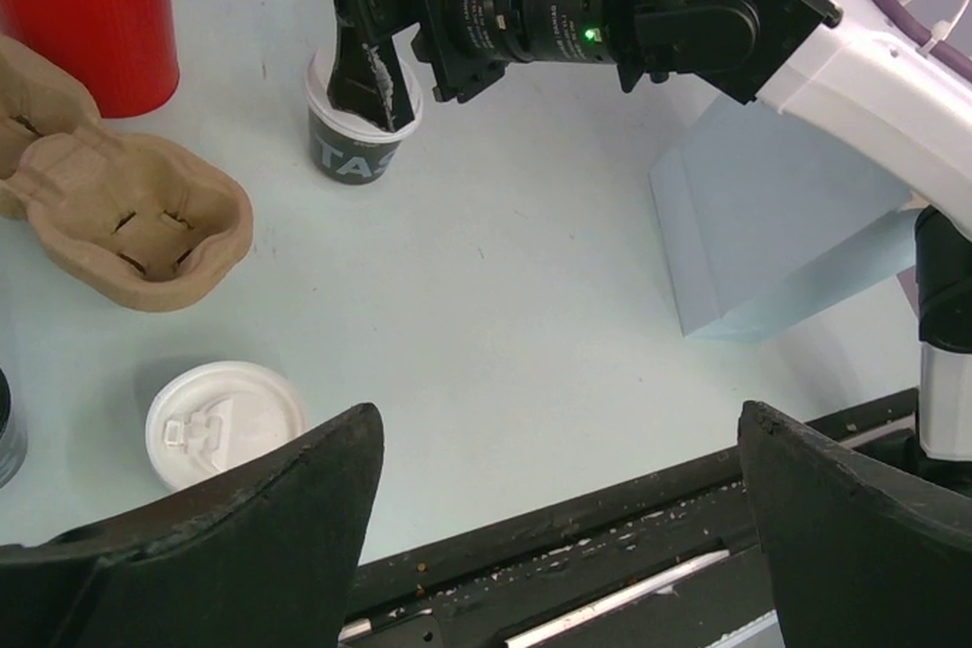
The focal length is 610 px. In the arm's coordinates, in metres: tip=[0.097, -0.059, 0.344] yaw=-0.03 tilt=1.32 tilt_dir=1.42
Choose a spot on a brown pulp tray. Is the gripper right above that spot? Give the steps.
Brown pulp tray: pixel (139, 218)
Where the gripper would land: (358, 542)
Offset right in the picture ≈ -0.177 m
Offset up in the picture ≈ 0.205 m
Picture right, in the arm's axes = (cos(yaw), sin(yaw)) = (cos(-0.03), sin(-0.03)) = (1.000, -0.030)
Picture up, in the arm's axes = (-sin(yaw), cos(yaw)) = (0.030, 1.000)
Move = offset right * picture right + offset up * picture up = -0.177 * (1.000, -0.030) + 0.205 * (0.030, 1.000) = (-0.171, 0.210) m
Goal = tip + move = (0.097, -0.059) + (-0.171, 0.210) = (-0.074, 0.151) m
Length of the move = sqrt((-0.171)^2 + 0.210^2) = 0.271 m
Lined up (within 0.02 m)? 0.271 >= 0.02, so no
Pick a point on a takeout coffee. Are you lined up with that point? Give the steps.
Takeout coffee: pixel (348, 142)
Where the gripper would land: (358, 542)
Offset right in the picture ≈ -0.054 m
Offset up in the picture ≈ 0.291 m
Picture right, in the arm's axes = (cos(yaw), sin(yaw)) = (cos(-0.03), sin(-0.03)) = (1.000, -0.030)
Picture up, in the arm's axes = (-sin(yaw), cos(yaw)) = (0.030, 1.000)
Move = offset right * picture right + offset up * picture up = -0.054 * (1.000, -0.030) + 0.291 * (0.030, 1.000) = (-0.045, 0.293) m
Goal = tip + move = (0.097, -0.059) + (-0.045, 0.293) = (0.052, 0.234) m
Length of the move = sqrt((-0.045)^2 + 0.293^2) = 0.296 m
Lined up (within 0.02 m)? 0.296 >= 0.02, so no
